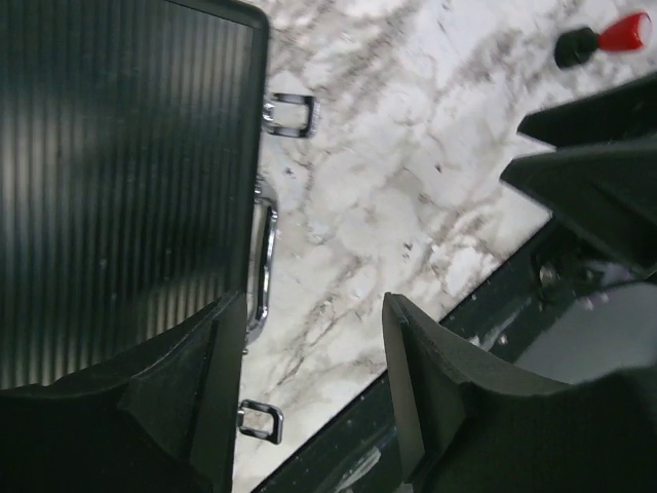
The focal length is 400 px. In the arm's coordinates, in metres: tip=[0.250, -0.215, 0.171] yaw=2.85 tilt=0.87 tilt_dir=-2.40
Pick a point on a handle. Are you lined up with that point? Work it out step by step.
Handle: pixel (265, 194)
Where the gripper would land, going straight down: (234, 262)
Gap right in the image ≈ 0.043 m
Gap up in the image ≈ 0.036 m
Image right, in the arm's axes = (cos(yaw), sin(yaw)) = (cos(2.85), sin(2.85)) = (-0.958, 0.287)
Image up, in the arm's axes = (-sin(yaw), cos(yaw)) = (-0.287, -0.958)
Move = gap right × image right + gap up × image up = 0.043 × (-0.958, 0.287) + 0.036 × (-0.287, -0.958) = (-0.052, -0.022) m
New position = tip + move = (0.250, -0.215) + (-0.052, -0.022) = (0.198, -0.237) m
Length of the move = √((-0.052)² + (-0.022)²) = 0.056 m
Lined up (within 0.02 m)? 0.056 ≥ 0.02, so no
